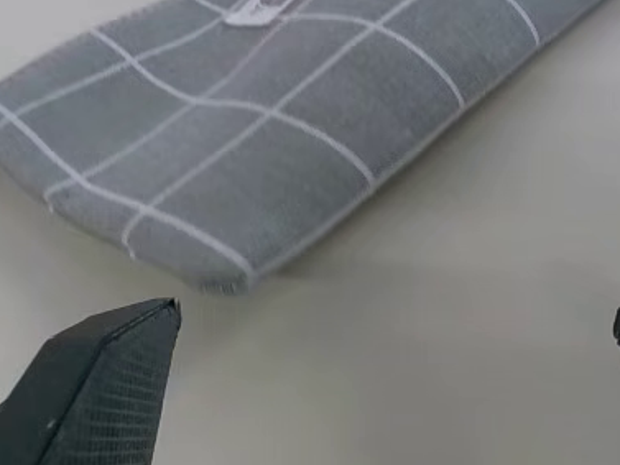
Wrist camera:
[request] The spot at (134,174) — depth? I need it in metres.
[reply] ~0.171 metres
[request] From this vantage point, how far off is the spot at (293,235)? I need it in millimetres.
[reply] ~149 millimetres
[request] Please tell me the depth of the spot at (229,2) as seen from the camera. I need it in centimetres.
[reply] ~24.3 centimetres
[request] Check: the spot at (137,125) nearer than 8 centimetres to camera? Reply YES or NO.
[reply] NO
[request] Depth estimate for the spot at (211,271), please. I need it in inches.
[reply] ~5.5 inches
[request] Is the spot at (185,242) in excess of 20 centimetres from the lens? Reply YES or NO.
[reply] NO
